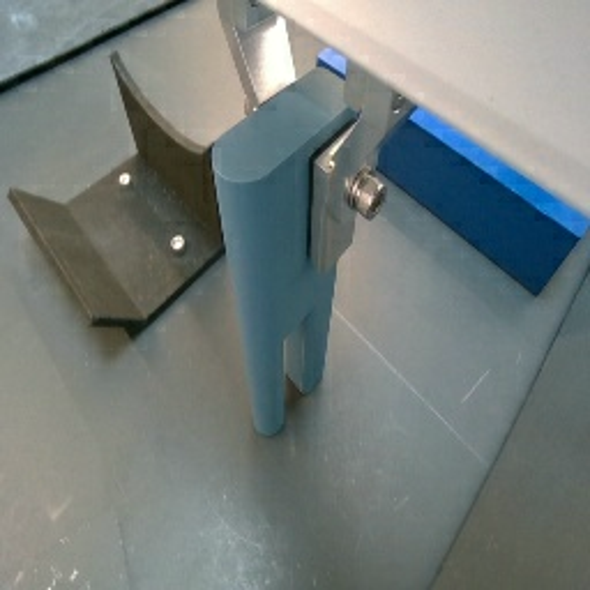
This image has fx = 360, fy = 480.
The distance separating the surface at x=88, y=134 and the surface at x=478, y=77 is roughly 14 inches.
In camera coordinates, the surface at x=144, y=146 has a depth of 12 inches.
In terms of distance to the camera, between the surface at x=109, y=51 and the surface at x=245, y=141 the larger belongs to the surface at x=109, y=51.
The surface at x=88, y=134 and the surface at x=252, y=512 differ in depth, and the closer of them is the surface at x=252, y=512.
